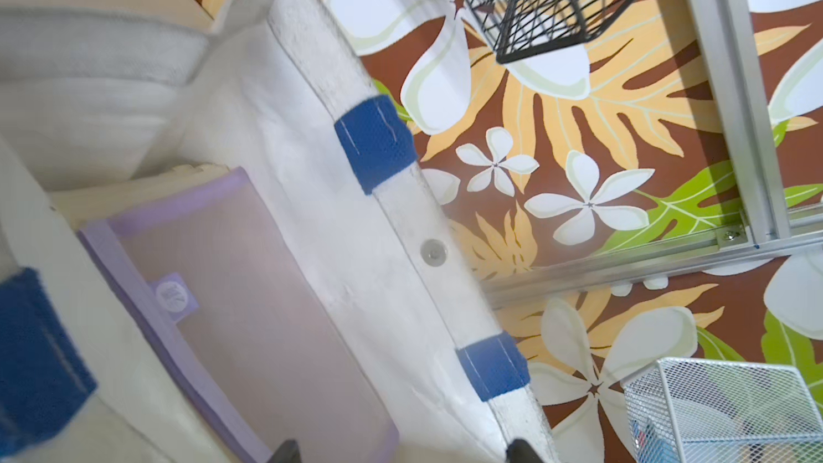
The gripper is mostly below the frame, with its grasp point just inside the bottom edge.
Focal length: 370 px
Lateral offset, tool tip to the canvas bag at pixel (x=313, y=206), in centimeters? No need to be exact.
Close to 6 centimeters left.
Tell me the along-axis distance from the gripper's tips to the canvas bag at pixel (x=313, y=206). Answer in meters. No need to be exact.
Approx. 0.15 meters.
